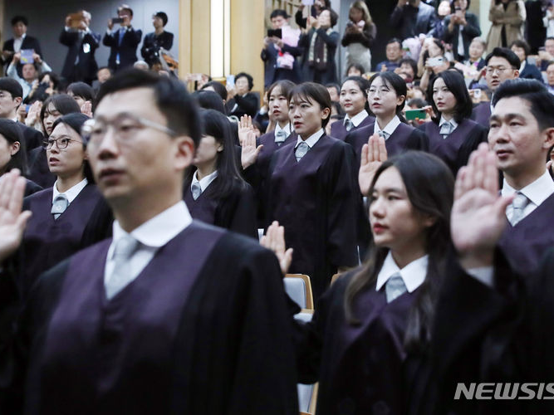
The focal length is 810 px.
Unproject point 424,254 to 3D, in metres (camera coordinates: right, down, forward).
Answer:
(0.46, 0.15, 2.51)

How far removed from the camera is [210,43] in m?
13.0

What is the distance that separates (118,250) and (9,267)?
11.9 inches

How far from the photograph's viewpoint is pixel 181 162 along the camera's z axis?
2013 millimetres

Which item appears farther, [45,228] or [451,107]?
[451,107]

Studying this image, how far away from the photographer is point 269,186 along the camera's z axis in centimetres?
546

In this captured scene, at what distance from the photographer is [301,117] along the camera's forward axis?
5503 millimetres

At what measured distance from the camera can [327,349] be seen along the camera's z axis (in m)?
2.40

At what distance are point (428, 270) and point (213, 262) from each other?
0.80 metres

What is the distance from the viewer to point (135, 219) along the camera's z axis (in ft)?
6.52

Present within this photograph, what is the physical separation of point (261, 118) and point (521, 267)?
6493mm

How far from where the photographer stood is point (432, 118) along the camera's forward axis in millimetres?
6421

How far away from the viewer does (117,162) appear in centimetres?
191

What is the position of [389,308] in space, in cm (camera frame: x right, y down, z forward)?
(33, 30, 237)

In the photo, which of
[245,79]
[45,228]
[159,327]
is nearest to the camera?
[159,327]

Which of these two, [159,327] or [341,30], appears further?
[341,30]

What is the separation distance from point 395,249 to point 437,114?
401cm

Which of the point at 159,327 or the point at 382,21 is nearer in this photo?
the point at 159,327

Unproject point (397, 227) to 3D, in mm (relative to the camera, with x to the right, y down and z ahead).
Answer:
(368, 62, 2462)

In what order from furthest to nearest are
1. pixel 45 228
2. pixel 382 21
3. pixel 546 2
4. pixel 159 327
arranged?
pixel 382 21
pixel 546 2
pixel 45 228
pixel 159 327

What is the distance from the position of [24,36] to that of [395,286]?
11755 millimetres

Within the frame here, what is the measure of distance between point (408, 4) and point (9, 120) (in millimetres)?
8475

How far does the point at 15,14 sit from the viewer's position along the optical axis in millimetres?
16222
